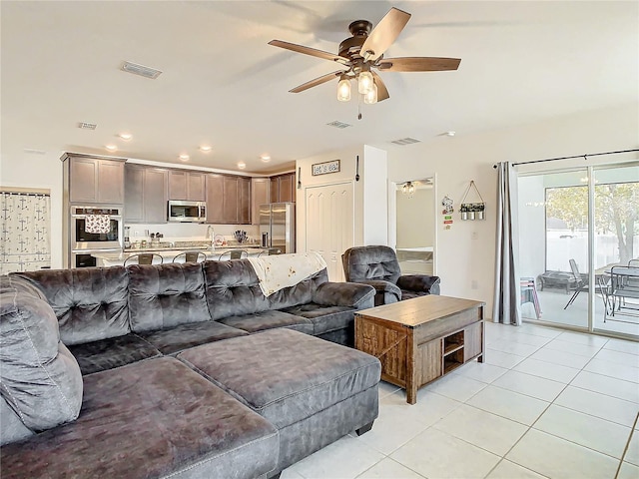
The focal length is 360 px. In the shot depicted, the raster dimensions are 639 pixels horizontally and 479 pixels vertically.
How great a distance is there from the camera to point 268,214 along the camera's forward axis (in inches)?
300

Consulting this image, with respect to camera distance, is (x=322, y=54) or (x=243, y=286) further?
(x=243, y=286)

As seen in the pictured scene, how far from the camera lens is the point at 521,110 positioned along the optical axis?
4082mm

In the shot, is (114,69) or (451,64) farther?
(114,69)

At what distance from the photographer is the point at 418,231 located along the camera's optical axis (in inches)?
339

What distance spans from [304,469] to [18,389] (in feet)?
4.30

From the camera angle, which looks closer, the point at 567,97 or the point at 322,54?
the point at 322,54

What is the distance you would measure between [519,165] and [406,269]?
3.14 metres

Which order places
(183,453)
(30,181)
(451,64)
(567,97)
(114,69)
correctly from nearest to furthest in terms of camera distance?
(183,453), (451,64), (114,69), (567,97), (30,181)

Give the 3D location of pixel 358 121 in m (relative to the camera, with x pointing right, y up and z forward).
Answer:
(0.50, 1.49, 4.51)

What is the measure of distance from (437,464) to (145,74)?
3.58m

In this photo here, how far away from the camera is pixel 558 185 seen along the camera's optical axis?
465cm

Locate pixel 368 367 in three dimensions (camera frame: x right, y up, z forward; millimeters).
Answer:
(284, -738, 2057)

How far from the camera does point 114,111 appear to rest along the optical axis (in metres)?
4.03

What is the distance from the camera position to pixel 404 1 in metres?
2.13

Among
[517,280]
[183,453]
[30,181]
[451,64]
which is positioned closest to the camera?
[183,453]

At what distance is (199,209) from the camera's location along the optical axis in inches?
288

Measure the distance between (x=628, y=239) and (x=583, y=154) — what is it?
111 cm

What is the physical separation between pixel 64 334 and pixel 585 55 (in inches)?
169

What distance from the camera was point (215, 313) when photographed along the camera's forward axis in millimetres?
2965

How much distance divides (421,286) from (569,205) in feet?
7.12

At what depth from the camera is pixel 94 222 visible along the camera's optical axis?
5934 millimetres

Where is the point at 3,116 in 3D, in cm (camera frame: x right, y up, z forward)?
(-362, 141, 410)
